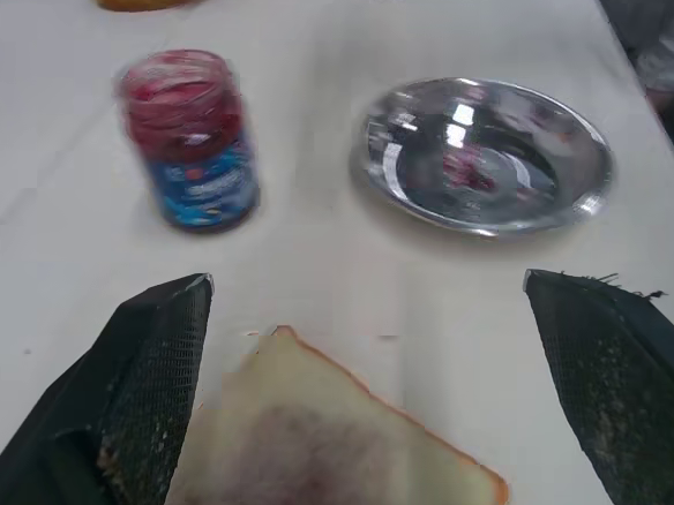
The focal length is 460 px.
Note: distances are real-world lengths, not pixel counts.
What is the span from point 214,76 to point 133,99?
0.121 feet

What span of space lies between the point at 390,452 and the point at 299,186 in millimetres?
160

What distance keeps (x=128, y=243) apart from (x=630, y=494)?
238 millimetres

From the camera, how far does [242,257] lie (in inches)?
9.25

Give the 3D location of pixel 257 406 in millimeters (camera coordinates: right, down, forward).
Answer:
(-30, 58, 173)

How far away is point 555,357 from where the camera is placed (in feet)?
0.301

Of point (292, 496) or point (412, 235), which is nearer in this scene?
point (292, 496)

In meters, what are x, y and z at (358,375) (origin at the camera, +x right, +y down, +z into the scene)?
(0.009, 0.051, 0.190)

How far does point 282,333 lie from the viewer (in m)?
0.193

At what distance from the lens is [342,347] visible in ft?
0.653

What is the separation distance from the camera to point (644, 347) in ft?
0.218

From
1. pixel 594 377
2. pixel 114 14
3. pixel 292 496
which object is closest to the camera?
pixel 594 377

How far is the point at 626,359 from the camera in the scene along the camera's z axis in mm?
70

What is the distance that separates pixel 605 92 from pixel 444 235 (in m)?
0.188

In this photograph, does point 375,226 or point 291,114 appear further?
point 291,114

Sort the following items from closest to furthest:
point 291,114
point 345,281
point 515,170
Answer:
point 345,281 < point 515,170 < point 291,114

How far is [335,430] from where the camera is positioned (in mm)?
166

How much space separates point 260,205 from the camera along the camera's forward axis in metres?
0.259

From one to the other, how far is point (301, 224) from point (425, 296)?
0.078 metres

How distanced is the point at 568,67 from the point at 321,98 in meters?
0.191

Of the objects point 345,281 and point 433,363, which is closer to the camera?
point 433,363

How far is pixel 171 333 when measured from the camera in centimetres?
7.8

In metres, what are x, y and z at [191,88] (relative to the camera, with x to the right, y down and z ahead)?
(-0.065, -0.074, 0.202)
